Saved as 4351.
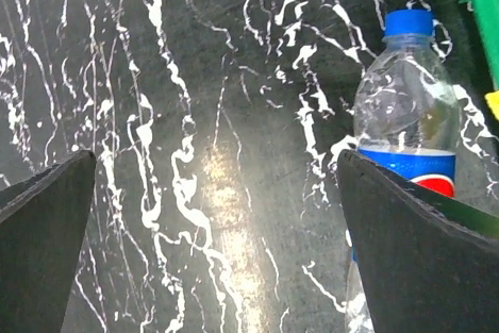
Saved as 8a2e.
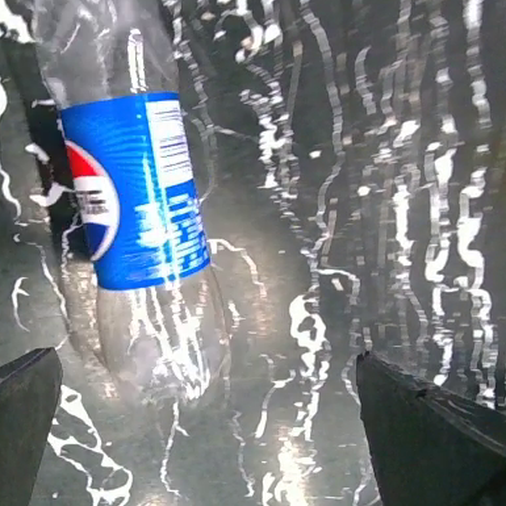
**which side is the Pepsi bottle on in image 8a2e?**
Left.

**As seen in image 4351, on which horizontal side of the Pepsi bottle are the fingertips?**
Left.

